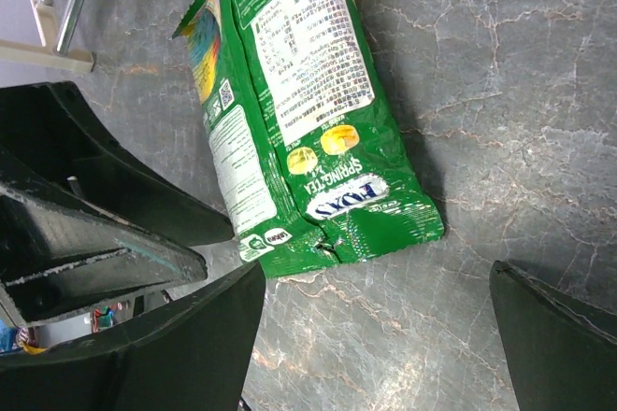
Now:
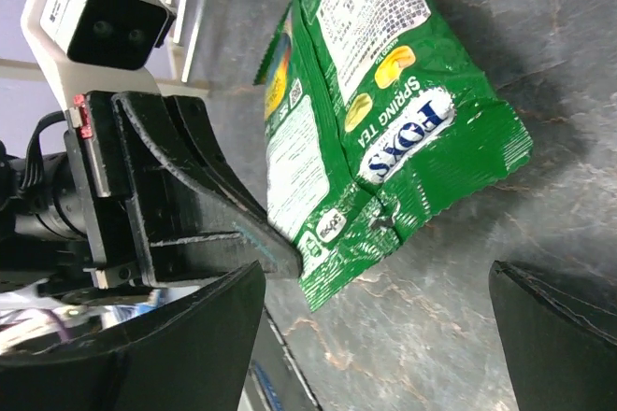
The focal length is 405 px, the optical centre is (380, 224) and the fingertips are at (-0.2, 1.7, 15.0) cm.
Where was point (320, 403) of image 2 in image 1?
[247, 404]
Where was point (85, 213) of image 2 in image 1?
out of view
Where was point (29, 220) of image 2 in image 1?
out of view
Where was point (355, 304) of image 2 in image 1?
[288, 304]
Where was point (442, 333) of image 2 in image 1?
[382, 331]
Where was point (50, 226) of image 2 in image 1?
out of view
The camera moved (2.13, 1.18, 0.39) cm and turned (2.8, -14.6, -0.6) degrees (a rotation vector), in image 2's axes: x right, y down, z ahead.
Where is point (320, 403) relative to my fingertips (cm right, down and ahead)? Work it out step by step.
Match in image 1: (247, 404)
Lens distortion: small
With the camera's turn undone = (247, 404) rotated by (-2.8, 14.6, 0.6) degrees = (351, 418)
Parallax in x = 351 − 320 = 31 px
Pixels from centre = 351 − 380 = -29 px
Depth = (focal length × move right − pixels from centre × move ahead) ÷ parallax = (405 × 2.13 − (-29) × 0.39) ÷ 31 = (862.65 − (-11.31)) ÷ 31 = 873.96 ÷ 31 = 28.2 cm
Right of the camera = (x − centre x) × depth ÷ focal length = (320 − 380) × 28.2 ÷ 405 = -4.2 cm
Down from the camera = (y − centre y) × depth ÷ focal length = (403 − 224) × 28.2 ÷ 405 = 12.5 cm
Offset = (right, down, depth) − fingertips = (-4.2, 12.5, 28.2) − (-0.2, 1.7, 15.0) = (-4.0, 10.8, 13.2) cm
Between the fingers? no
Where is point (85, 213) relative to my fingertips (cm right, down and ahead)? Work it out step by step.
Match in image 1: out of view, so can't triangulate
Depth ≈ 19.7 cm
Right of the camera ≈ -14.5 cm
Down from the camera ≈ -0.6 cm
Offset = (right, down, depth) − fingertips = (-14.5, -0.6, 19.7) − (-0.2, 1.7, 15.0) = (-14.3, -2.3, 4.7) cm
Between the fingers? no
